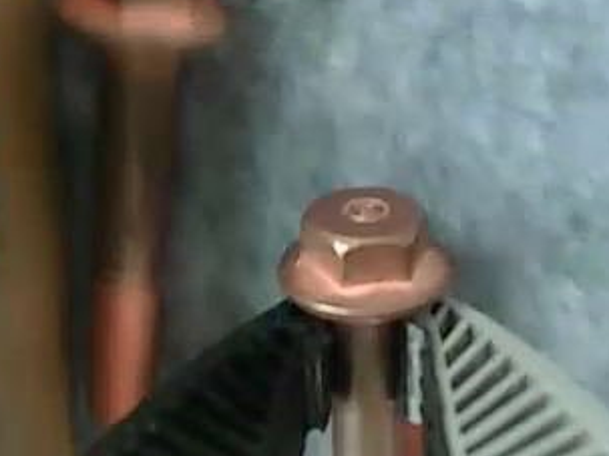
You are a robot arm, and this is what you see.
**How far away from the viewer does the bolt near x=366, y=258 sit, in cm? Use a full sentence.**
The distance between the lens and the bolt near x=366, y=258 is 11.2 centimetres.

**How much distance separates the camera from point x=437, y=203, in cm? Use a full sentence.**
The distance from the camera to point x=437, y=203 is 12.7 centimetres.

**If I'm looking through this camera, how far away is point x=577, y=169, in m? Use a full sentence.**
The distance between the lens and point x=577, y=169 is 0.122 metres.

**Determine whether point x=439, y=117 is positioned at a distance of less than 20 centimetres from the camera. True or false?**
True

